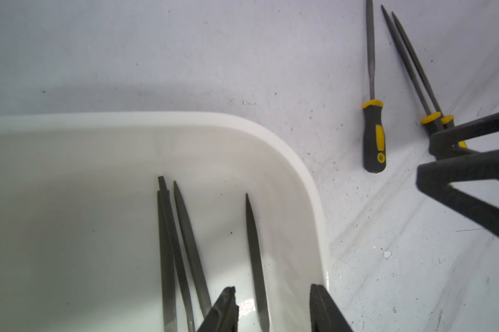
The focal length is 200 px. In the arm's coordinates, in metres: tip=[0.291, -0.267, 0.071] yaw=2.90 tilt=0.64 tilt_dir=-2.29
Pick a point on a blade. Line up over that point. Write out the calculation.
Blade: at (191, 250)
Going straight down, the gripper lands at: (243, 260)
Error right in the picture ≈ -0.035 m
Error up in the picture ≈ 0.010 m
Picture right, in the arm's axes = (cos(yaw), sin(yaw)) = (cos(2.90), sin(2.90)) = (-0.971, 0.239)
Picture up, in the arm's axes = (-sin(yaw), cos(yaw)) = (-0.239, -0.971)
Move = error right · picture right + error up · picture up = -0.035 · (-0.971, 0.239) + 0.010 · (-0.239, -0.971) = (0.032, -0.018) m
Goal = tip + move = (0.291, -0.267) + (0.032, -0.018) = (0.323, -0.285) m
Distance to move = √(0.032² + (-0.018)²) = 0.037 m
Lined up before moving (within 0.02 m)? 0.037 ≥ 0.02, so no
